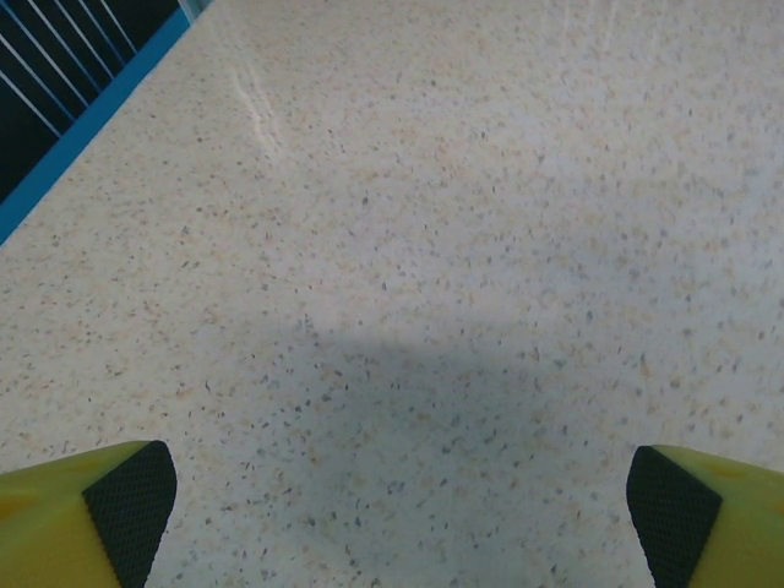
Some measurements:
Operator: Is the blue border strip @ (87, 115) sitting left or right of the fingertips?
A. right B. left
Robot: B. left
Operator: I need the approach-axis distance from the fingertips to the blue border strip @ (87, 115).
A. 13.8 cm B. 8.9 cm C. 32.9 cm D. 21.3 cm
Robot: C. 32.9 cm
